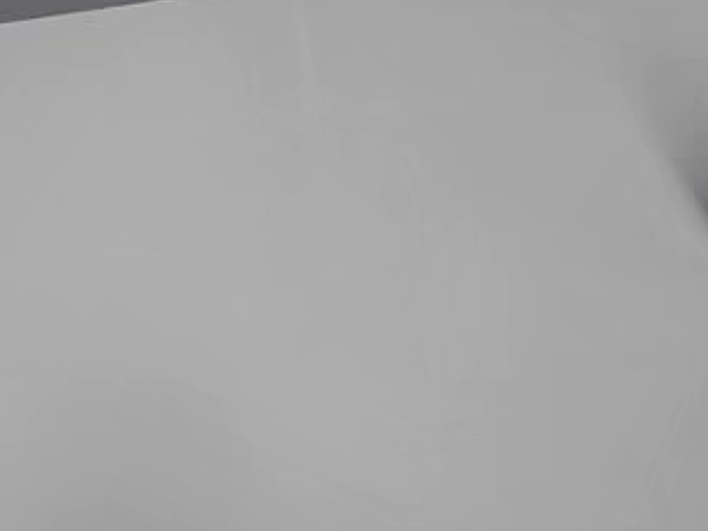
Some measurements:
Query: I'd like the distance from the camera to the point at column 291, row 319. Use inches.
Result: 20.5 in
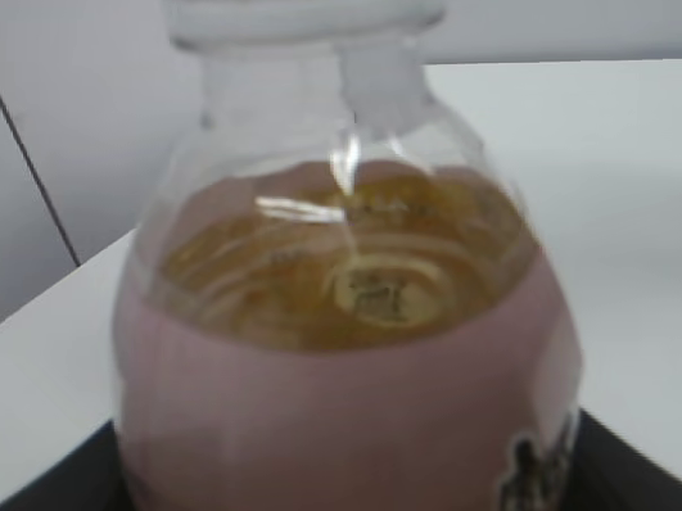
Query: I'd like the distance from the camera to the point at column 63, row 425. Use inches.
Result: 12.4 in
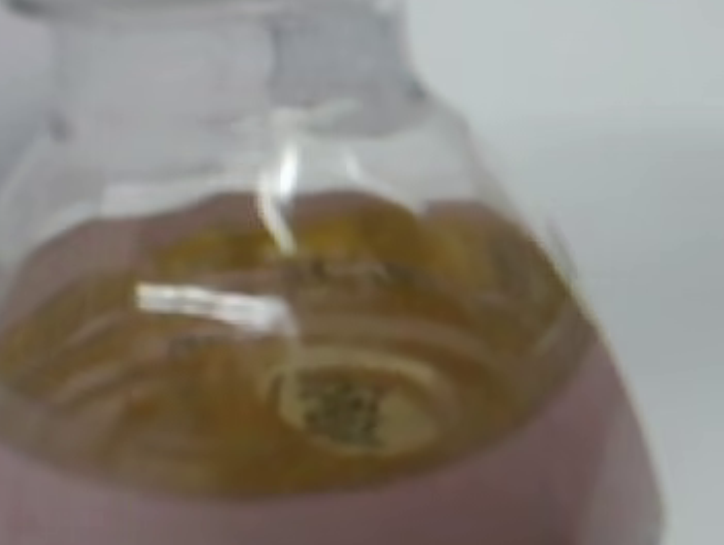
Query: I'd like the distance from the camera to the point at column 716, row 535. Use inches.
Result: 10.3 in
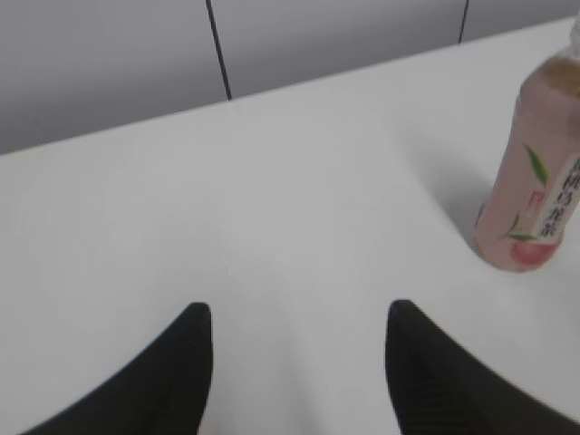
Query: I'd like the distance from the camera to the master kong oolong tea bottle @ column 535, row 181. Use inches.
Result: 11.8 in
